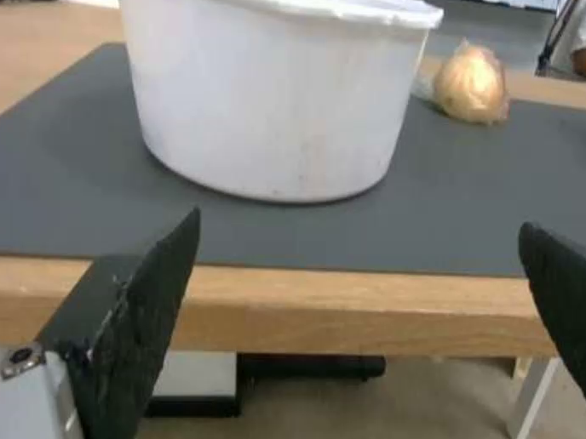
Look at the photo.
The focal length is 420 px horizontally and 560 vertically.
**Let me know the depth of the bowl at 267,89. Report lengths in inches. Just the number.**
9.4

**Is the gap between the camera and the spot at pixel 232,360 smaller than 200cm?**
Yes

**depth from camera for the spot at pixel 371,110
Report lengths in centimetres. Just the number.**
26.2

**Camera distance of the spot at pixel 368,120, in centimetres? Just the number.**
26.5

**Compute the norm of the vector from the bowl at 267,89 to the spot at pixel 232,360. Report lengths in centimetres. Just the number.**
89.9

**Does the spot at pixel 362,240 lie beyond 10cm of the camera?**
Yes

